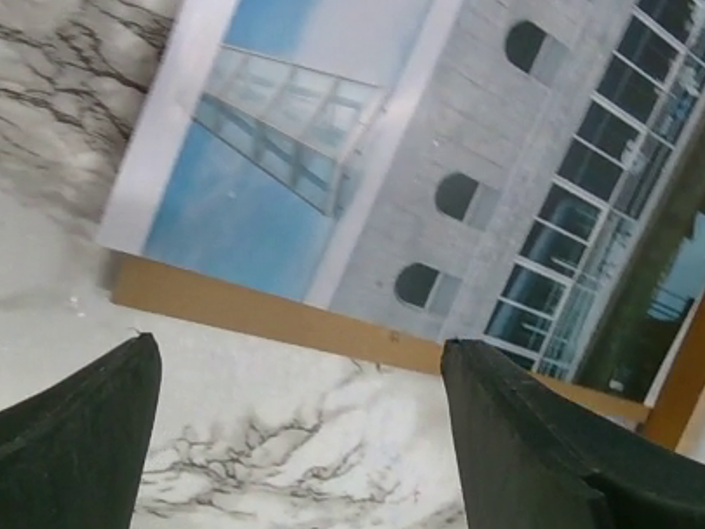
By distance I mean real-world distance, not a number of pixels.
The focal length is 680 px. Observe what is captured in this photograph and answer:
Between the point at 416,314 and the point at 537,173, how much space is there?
0.242ft

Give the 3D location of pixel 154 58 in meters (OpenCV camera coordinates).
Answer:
(-0.059, -0.061, 0.201)

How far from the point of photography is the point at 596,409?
0.335m

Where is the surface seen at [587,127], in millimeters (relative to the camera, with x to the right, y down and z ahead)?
(95, -55, 277)

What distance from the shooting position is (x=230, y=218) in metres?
0.220

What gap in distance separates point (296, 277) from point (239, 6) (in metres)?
0.090

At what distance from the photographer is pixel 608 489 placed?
71 mm

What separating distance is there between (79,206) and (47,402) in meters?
0.116

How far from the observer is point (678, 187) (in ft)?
1.025

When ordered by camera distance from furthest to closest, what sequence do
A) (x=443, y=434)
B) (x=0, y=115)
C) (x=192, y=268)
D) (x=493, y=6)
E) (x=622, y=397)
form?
(x=622, y=397) > (x=443, y=434) > (x=493, y=6) > (x=192, y=268) > (x=0, y=115)

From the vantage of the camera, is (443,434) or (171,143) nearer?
(171,143)

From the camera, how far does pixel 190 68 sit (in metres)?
0.200

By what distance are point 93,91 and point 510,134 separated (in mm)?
150

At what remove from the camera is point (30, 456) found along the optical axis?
0.082 metres

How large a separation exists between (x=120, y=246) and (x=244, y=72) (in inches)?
2.56

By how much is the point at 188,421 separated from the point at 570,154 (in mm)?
182

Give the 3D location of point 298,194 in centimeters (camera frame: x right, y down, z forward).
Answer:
(-1.8, -2.4, 22.9)

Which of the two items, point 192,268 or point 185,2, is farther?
point 192,268

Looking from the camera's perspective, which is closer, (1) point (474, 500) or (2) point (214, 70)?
(1) point (474, 500)

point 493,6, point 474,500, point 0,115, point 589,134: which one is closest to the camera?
point 474,500

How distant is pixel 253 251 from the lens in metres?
0.227

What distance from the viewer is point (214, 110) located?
0.207 m

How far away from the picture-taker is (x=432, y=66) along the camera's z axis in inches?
9.35
